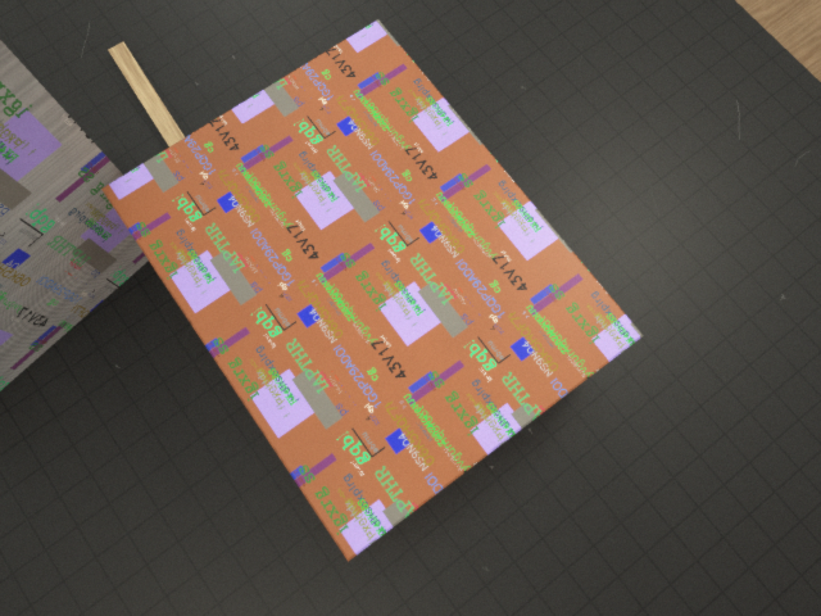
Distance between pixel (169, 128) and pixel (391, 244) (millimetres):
180
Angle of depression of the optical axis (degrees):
75
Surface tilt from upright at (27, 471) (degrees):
90
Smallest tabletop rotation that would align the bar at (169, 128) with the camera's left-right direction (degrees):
56
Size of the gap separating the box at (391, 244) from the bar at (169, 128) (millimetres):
43
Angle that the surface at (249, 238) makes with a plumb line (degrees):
90
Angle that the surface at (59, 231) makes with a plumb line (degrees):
0
